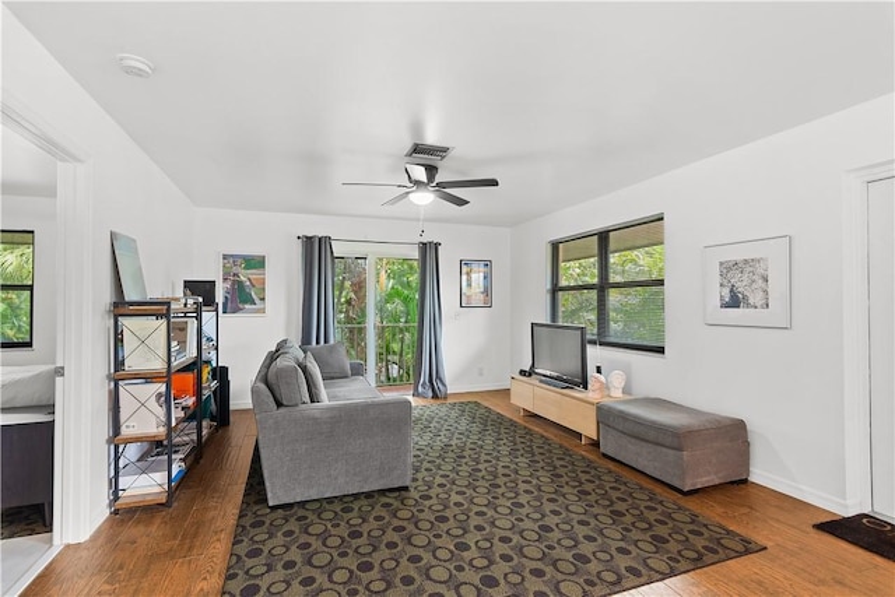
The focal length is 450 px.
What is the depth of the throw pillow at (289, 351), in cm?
401.8
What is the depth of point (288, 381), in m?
2.863
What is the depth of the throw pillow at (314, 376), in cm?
310.2
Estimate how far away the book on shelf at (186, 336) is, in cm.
346.5
